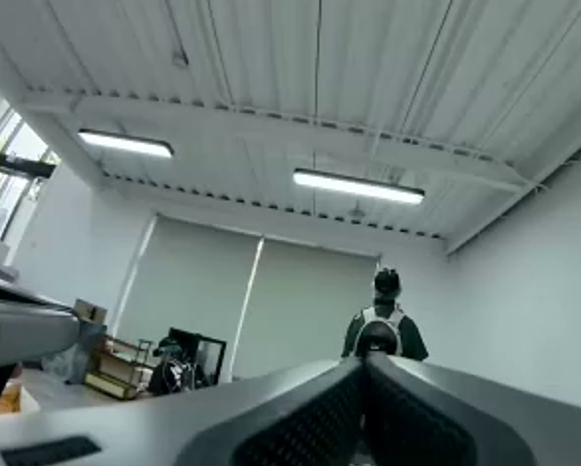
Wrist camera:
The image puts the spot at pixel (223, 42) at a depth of 1.98 m.
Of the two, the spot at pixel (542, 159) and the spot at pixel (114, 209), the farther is the spot at pixel (114, 209).
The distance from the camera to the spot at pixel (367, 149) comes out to 2.44 m.
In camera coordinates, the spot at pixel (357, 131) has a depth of 2.47 m.
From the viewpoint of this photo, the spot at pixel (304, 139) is 2.51 m away.
